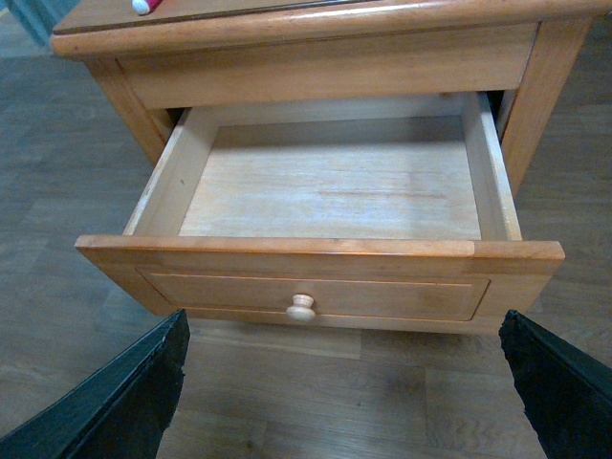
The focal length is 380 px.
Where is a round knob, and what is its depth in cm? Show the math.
Pixel: (301, 306)
Edges: (299, 320), (302, 294)
Size in the image = √((302 − 299)² + (320 − 294)²) = 26 px
True size ≈ 2.2 cm
Distance = focal length × true size / size in the image = 380 × 2.2 / 26 = 32.2 cm
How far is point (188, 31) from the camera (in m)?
0.34
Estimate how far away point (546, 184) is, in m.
0.78
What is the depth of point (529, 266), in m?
0.26
